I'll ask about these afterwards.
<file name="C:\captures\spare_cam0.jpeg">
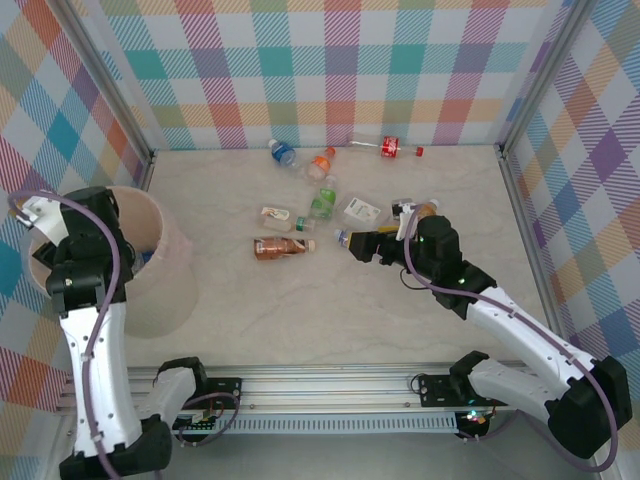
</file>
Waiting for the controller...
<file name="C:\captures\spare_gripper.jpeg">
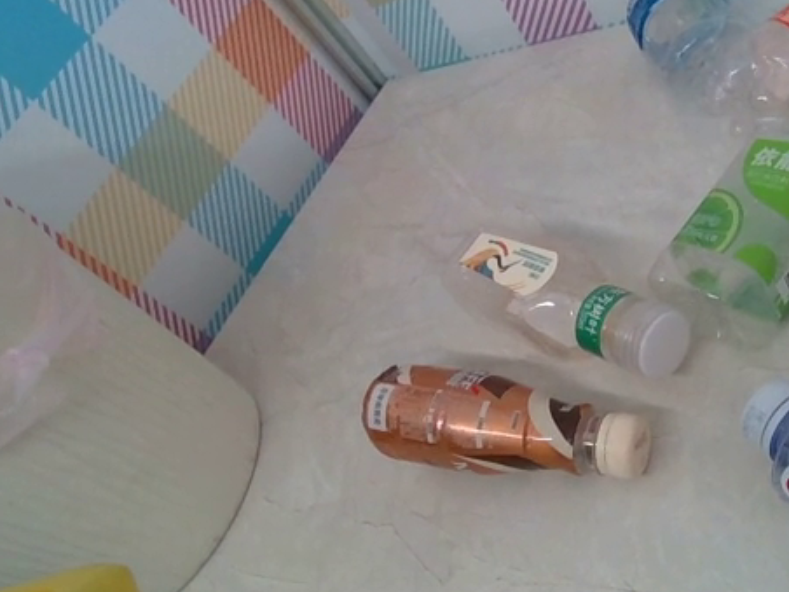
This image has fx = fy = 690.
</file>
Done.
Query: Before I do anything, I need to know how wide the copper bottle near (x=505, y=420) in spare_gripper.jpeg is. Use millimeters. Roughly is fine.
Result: Around 50 mm, I'd say.
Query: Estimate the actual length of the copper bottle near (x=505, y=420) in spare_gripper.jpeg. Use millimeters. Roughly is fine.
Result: Roughly 165 mm at its longest.
